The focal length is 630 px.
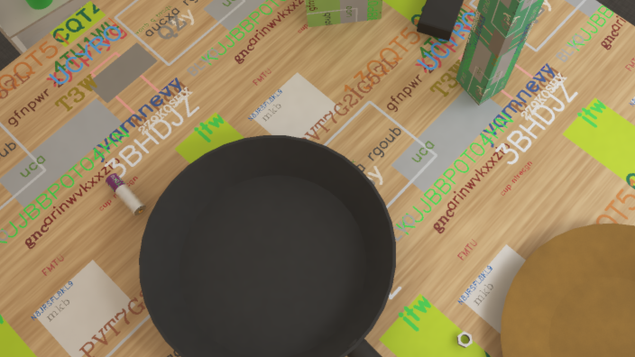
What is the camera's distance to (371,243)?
0.614 meters

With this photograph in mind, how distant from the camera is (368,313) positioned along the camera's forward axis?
1.879ft

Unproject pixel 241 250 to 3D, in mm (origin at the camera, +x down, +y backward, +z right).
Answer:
(72, -629, -76)

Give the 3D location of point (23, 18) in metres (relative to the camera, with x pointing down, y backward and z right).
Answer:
(-0.376, -1.504, -0.690)

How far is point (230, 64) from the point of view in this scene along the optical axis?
2.345 ft

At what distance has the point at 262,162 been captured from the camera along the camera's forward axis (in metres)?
0.647

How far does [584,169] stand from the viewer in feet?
2.122

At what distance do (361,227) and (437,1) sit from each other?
0.278 m

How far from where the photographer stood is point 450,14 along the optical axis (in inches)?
27.59

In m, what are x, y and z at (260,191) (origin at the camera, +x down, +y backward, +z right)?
(0.014, -0.652, -0.059)

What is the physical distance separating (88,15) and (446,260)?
0.499 metres

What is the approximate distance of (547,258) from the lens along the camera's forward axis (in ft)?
1.956

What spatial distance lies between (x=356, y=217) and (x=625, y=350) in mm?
282

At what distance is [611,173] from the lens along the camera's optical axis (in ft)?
2.111

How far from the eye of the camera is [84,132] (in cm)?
69.2
